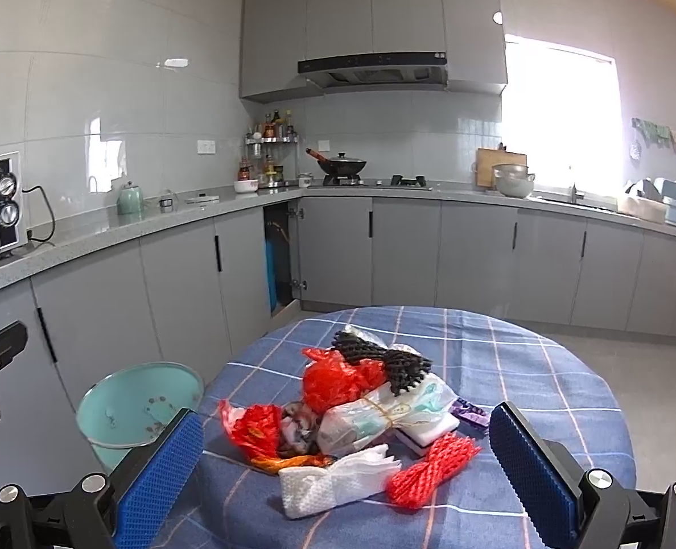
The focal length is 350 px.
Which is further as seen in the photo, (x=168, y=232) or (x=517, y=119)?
(x=517, y=119)

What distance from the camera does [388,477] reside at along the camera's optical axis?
0.280 meters

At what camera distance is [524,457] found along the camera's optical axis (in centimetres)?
7.7

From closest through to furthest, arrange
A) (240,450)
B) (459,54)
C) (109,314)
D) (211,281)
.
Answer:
(240,450) < (109,314) < (211,281) < (459,54)

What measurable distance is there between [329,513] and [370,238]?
1845 mm

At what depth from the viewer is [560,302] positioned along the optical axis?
1.780 m

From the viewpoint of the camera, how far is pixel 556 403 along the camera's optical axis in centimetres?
39.3

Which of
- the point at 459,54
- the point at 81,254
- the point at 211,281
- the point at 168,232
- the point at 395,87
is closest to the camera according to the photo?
the point at 81,254

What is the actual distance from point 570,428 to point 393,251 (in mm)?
1716

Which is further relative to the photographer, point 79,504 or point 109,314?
point 109,314

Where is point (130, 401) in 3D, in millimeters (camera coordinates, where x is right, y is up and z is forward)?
(-378, -221, 525)

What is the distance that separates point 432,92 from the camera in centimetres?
220.0

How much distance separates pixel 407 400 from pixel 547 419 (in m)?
0.205

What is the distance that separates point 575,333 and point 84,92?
2.925 metres

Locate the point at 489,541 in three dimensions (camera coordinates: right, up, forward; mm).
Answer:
(125, -215, 206)

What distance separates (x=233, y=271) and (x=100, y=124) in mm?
983

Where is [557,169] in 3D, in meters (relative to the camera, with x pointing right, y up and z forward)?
(1.541, 0.781, 2.063)

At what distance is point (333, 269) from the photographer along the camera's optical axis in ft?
7.092

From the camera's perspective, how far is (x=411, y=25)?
1785 mm

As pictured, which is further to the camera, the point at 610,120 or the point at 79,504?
the point at 610,120

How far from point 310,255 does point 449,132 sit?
4.245ft

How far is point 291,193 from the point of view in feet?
6.430

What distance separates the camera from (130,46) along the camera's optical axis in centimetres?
127.9
